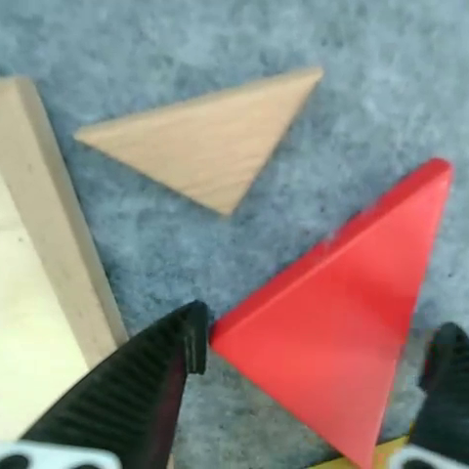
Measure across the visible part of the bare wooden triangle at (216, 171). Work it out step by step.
True size ≈ 2.4 cm
Edges: (197, 98), (228, 215)
Size in pixels = √((228 - 197)² + (215 - 98)²) = 121 px
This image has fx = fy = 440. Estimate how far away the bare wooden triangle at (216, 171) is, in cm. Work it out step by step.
Distance = focal length × true size / size in pixels = 440 × 2.4 / 121 = 8.7 cm
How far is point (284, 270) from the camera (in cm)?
10.6
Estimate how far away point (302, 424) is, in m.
0.132
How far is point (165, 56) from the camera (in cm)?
8.6
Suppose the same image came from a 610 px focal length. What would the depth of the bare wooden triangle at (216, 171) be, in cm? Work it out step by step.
Distance = focal length × true size / size in pixels = 610 × 2.4 / 121 = 12.1 cm
